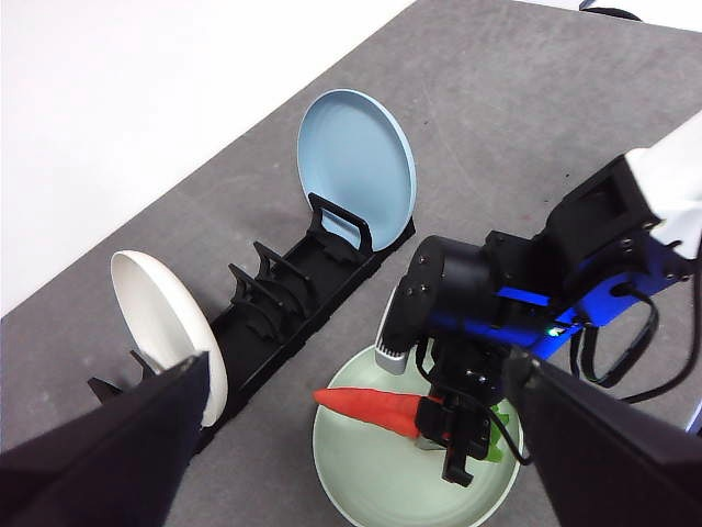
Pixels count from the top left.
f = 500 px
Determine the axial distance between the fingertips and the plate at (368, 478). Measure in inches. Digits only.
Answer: 10.1
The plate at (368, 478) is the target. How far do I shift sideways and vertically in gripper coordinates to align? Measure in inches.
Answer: right 0.3, down 11.2
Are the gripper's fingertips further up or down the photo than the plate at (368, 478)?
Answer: up
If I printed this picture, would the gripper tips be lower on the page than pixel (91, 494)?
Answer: no
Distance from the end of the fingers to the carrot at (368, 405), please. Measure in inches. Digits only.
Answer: 11.7
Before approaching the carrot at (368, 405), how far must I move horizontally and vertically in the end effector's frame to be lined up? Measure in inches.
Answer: right 0.3, down 7.3
